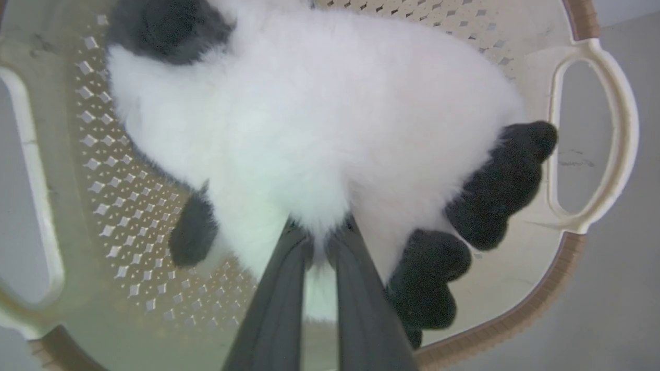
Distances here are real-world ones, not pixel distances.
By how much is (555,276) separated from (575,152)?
8.5 cm

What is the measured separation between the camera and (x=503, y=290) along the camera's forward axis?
0.601 ft

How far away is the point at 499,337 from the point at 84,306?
0.230m

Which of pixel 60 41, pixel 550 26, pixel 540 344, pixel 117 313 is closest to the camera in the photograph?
pixel 60 41

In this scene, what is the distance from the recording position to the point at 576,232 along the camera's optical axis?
0.164 m

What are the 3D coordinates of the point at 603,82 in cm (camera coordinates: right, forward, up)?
(16.6, 14.5, 6.2)

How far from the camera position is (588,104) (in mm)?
154

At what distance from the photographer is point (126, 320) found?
12.7 cm

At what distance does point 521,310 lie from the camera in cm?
16.8

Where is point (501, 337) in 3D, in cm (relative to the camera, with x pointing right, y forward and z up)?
(10.8, 16.0, -9.7)

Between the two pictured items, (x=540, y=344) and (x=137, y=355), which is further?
(x=540, y=344)

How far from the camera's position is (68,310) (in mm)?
105

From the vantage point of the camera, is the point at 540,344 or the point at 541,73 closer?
the point at 541,73

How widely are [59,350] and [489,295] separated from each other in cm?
24.0

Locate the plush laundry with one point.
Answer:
[319,117]

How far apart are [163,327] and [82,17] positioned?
15.9 cm

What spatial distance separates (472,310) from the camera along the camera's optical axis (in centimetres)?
17.7

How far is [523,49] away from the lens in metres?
0.174
